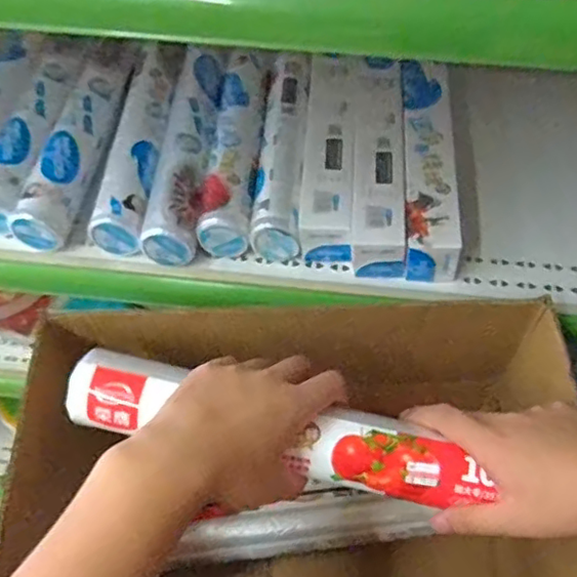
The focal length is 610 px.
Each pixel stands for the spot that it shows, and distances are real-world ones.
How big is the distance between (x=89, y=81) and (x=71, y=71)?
28mm

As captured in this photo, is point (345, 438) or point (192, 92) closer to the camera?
point (345, 438)

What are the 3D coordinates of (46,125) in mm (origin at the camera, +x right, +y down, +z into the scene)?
(-242, -159, 692)

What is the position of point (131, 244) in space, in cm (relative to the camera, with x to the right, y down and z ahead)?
(-14.4, -3.6, 60.7)

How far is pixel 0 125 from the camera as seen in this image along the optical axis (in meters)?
0.70

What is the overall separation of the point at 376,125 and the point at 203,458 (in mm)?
409

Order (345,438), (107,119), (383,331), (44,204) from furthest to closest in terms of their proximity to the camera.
(107,119) > (44,204) > (383,331) > (345,438)

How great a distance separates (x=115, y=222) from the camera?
594 mm

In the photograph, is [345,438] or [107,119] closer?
[345,438]

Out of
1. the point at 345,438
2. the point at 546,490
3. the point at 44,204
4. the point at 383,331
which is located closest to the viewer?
the point at 546,490

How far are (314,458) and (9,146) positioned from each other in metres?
0.45

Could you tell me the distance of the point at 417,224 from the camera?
0.55 metres

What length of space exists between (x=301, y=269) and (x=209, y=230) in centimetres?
9.2

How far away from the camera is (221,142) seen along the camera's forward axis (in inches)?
25.46

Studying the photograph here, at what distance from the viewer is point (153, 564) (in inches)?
13.10

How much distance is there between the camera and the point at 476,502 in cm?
41.1

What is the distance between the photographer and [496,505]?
39.3 centimetres

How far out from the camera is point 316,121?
2.148 ft

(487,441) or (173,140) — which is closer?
(487,441)

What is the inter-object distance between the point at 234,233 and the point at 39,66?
328 millimetres

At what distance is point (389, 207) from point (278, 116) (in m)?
0.17

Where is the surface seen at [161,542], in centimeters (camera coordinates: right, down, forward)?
(-7.1, 14.3, 33.6)

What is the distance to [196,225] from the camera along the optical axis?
59.0cm
